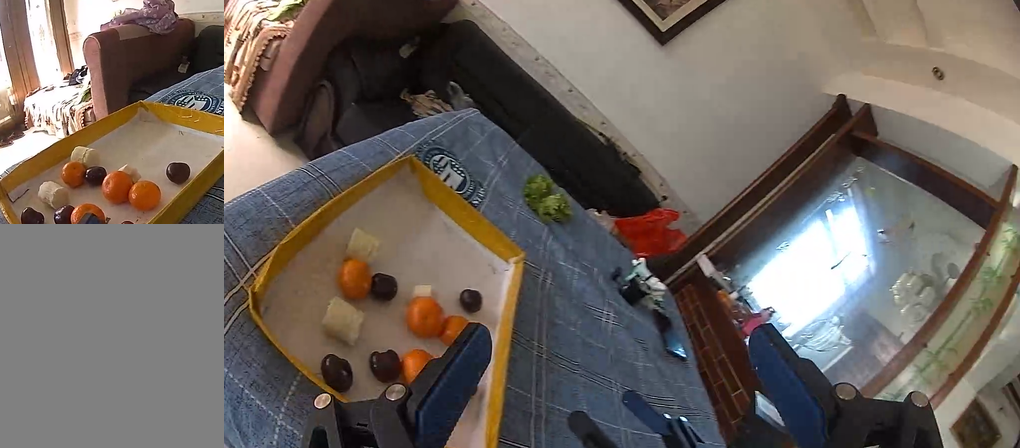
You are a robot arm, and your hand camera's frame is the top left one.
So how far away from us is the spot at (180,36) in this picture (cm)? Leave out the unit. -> 173.5
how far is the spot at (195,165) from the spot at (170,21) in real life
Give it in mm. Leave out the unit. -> 1398
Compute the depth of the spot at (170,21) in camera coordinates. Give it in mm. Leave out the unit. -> 1498
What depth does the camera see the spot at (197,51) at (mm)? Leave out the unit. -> 1711
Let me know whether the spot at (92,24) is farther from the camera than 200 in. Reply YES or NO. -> NO
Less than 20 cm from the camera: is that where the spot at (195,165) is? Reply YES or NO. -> NO
